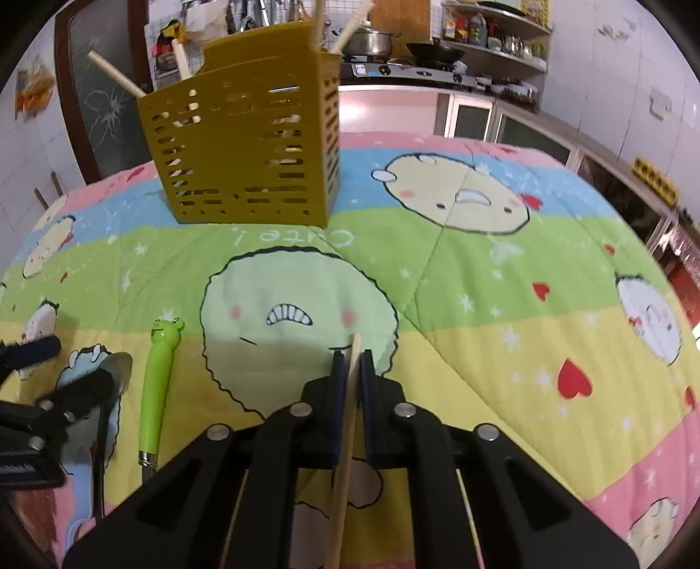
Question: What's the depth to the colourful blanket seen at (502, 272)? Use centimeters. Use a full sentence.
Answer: In this image, the depth of the colourful blanket seen at (502, 272) is roughly 16.2 centimeters.

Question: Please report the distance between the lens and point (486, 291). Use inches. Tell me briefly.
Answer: The distance from the camera to point (486, 291) is 6.0 inches.

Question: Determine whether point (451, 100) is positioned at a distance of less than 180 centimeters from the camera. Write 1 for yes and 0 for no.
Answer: 1

